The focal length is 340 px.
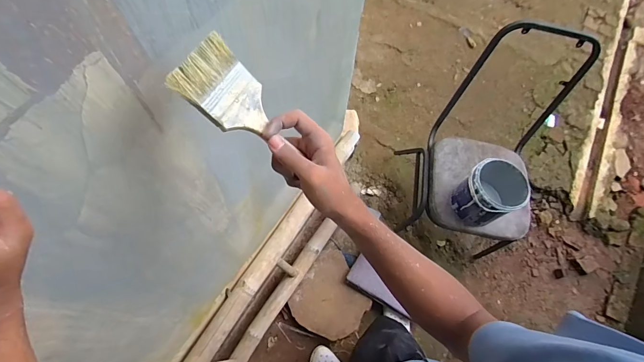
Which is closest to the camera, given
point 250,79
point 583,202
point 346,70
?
point 250,79

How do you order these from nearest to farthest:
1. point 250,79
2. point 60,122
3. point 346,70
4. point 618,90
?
point 60,122
point 250,79
point 346,70
point 618,90

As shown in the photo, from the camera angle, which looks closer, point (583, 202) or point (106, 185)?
point (106, 185)

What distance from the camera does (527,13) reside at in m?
2.297

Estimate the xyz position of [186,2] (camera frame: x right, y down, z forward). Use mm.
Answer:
(-141, -188, 360)

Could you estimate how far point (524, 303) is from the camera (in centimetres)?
159.4

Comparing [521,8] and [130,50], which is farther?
[521,8]

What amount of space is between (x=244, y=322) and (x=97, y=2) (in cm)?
139.7

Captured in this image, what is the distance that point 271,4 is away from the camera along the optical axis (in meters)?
0.490

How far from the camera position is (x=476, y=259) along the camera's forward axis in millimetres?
1665

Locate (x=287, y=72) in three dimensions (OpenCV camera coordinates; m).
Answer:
(-0.063, -0.201, 0.634)

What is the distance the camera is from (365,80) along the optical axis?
198.7cm

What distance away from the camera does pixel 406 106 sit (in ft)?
6.426

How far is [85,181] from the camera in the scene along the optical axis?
36.0 centimetres

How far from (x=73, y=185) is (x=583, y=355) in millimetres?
473

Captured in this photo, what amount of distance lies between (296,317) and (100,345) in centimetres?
95.9

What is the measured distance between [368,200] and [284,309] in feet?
2.183

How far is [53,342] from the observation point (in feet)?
1.493

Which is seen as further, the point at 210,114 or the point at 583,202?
the point at 583,202

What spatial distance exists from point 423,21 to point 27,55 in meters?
2.353

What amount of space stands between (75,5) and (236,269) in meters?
0.861

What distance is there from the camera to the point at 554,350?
275 millimetres

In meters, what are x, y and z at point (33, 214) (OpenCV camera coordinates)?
(-0.274, 0.032, 0.324)
